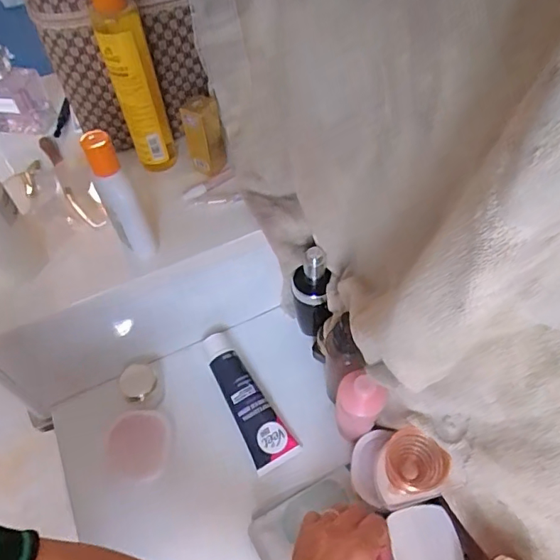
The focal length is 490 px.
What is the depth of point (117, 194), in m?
0.396
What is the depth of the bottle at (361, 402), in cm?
45.4
